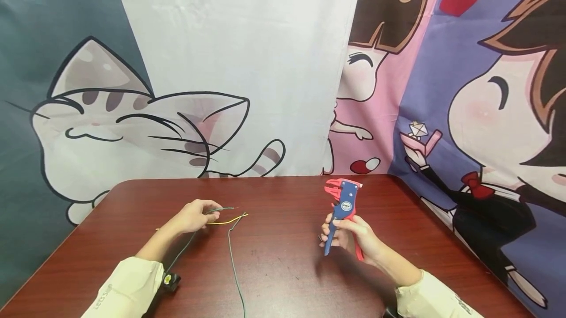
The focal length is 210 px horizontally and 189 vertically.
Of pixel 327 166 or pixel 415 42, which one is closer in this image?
pixel 415 42

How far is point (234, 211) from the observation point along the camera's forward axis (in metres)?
0.59

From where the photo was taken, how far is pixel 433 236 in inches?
22.44

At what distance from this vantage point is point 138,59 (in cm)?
48.6

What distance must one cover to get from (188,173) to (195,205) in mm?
276

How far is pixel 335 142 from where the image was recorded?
0.70m

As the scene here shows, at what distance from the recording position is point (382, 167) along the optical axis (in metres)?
0.80

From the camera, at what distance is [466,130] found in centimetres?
46.8

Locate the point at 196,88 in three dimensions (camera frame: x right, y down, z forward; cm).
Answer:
(-23.1, -20.9, 54.4)

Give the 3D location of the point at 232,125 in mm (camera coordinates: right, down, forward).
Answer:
(-155, -112, 615)

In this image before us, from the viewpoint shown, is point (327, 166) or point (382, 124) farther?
point (327, 166)

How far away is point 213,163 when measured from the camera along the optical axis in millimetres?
698

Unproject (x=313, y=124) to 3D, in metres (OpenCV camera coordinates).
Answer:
(0.092, -0.122, 0.643)

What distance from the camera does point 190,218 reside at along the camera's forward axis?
16.99 inches

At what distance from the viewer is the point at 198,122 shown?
60.0 cm

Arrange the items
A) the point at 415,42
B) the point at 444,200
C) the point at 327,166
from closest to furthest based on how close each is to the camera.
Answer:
the point at 415,42
the point at 444,200
the point at 327,166

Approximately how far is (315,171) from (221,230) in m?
0.39

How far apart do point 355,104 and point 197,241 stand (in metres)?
0.61

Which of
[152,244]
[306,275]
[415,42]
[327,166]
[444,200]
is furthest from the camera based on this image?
[327,166]

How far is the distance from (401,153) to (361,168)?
14.3 centimetres

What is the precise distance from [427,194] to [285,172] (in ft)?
1.54

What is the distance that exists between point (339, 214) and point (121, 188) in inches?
27.04

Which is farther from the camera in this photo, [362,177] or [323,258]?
[362,177]
